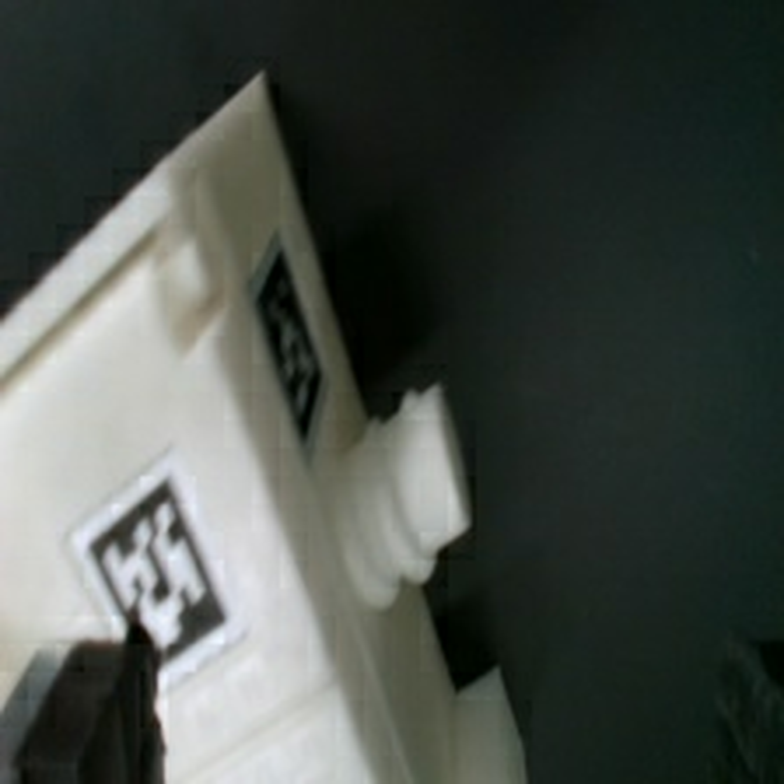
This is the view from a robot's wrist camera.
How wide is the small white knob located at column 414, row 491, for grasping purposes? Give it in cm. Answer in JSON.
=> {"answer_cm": 2.8}
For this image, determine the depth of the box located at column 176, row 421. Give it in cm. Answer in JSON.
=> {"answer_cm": 9.6}
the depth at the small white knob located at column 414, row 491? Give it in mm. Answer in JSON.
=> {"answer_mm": 120}
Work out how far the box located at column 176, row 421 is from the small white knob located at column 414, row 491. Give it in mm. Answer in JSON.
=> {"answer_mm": 49}
